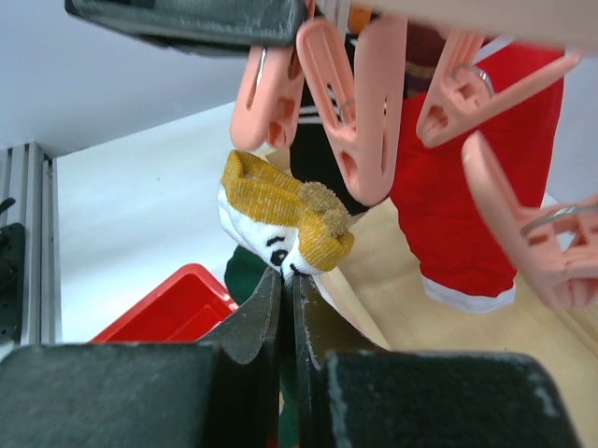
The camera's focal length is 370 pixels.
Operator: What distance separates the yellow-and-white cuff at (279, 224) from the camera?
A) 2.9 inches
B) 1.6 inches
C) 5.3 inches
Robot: C) 5.3 inches
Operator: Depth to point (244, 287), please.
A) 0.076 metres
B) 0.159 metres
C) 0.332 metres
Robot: B) 0.159 metres
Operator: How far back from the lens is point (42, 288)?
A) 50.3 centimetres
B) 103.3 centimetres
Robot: A) 50.3 centimetres
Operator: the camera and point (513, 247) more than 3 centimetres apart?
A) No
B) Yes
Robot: B) Yes
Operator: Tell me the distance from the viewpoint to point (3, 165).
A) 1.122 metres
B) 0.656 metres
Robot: B) 0.656 metres
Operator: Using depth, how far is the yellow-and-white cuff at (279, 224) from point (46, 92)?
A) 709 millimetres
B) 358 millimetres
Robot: A) 709 millimetres
